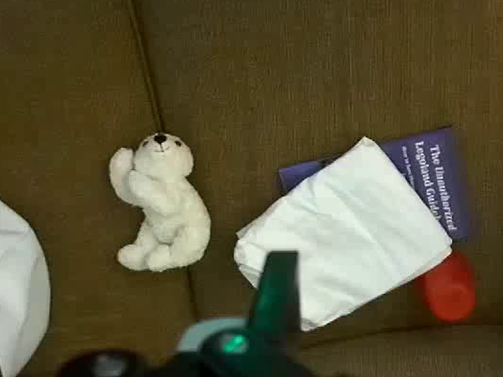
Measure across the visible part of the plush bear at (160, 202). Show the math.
Real size ≈ 17.3 cm
Edges: (153, 134), (167, 269)
Apparent size = √((167 − 153)² + (269 − 134)²) = 136 px
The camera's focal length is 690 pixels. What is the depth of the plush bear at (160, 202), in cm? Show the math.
Depth = focal length × real size / apparent size = 690 × 17.3 / 136 = 87.8 cm
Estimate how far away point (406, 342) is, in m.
0.968
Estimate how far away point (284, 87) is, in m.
0.847
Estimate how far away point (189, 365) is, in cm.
11.6
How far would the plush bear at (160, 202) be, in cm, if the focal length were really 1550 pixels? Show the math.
Depth = focal length × real size / apparent size = 1550 × 17.3 / 136 = 197.2 cm
